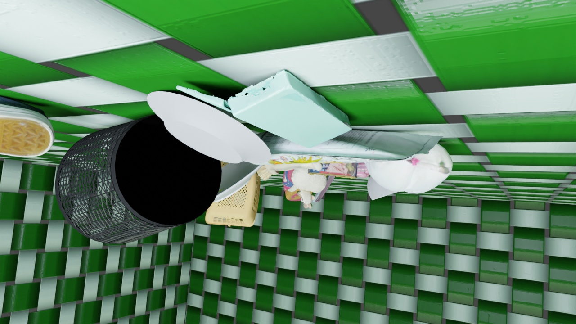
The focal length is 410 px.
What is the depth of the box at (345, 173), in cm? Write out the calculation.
Opposite edges: (315, 196), (368, 172)
Real span ≈ 14.3 cm
Span in pixels = √((368 - 315)² + (196 - 172)²) = 58 px
Distance = focal length · real span / span in pixels = 410 · 14.3 / 58 = 101.1 cm
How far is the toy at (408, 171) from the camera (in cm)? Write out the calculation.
Opposite edges: (367, 185), (452, 162)
Real span ≈ 15.0 cm
Span in pixels = √((452 - 367)² + (185 - 162)²) = 88 px
Distance = focal length · real span / span in pixels = 410 · 15.0 / 88 = 69.9 cm
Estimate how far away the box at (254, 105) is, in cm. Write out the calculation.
Opposite edges: (177, 87), (351, 129)
Real span ≈ 20.3 cm
Span in pixels = √((351 - 177)² + (129 - 87)²) = 179 px
Distance = focal length · real span / span in pixels = 410 · 20.3 / 179 = 46.5 cm
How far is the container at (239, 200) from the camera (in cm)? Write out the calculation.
Opposite edges: (252, 170), (252, 226)
Real span ≈ 14.0 cm
Span in pixels = 226 - 170 = 56 px
Distance = focal length · real span / span in pixels = 410 · 14.0 / 56 = 102.5 cm
